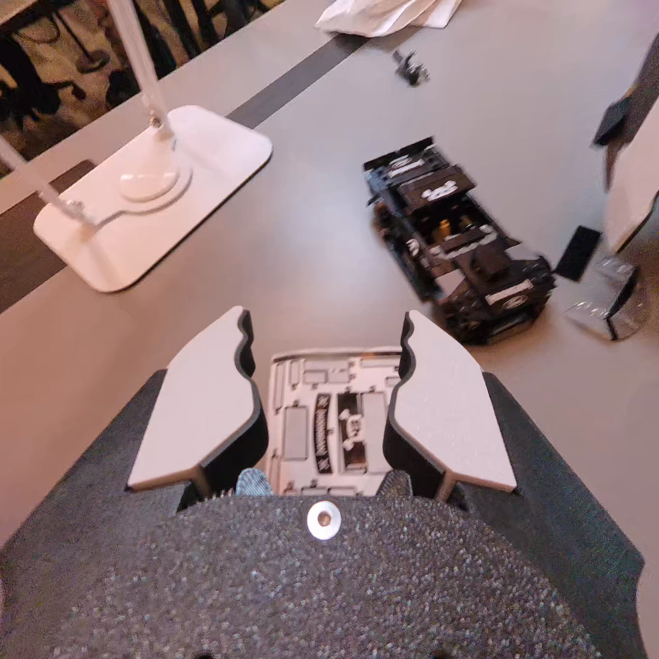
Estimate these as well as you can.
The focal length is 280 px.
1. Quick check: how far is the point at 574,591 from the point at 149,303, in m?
0.280 meters
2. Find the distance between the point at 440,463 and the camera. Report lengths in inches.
2.5 inches
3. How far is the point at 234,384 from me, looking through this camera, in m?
0.082 meters
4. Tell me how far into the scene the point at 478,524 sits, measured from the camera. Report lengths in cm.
4.9 centimeters
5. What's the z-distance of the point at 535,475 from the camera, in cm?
6.1 centimeters
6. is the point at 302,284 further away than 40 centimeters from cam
no
